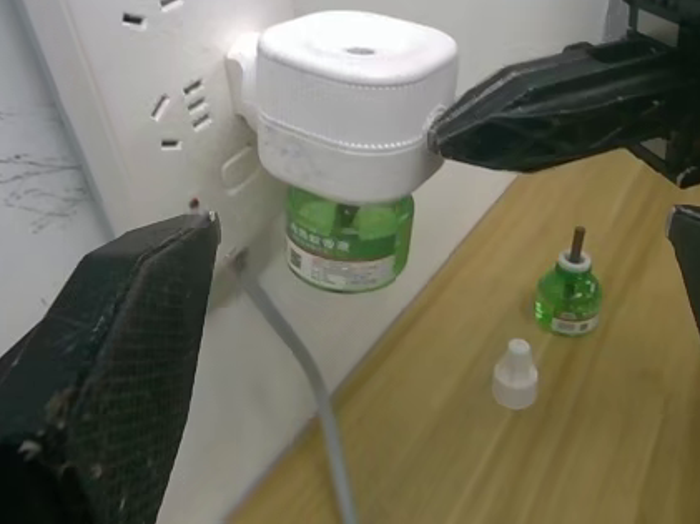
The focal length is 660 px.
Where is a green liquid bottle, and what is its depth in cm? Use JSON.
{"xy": [341, 248], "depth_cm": 19.1}
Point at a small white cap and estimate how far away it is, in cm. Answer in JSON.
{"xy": [516, 375], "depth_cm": 40.1}
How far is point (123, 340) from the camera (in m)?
0.068
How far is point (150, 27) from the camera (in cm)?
19.0
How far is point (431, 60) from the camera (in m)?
0.169
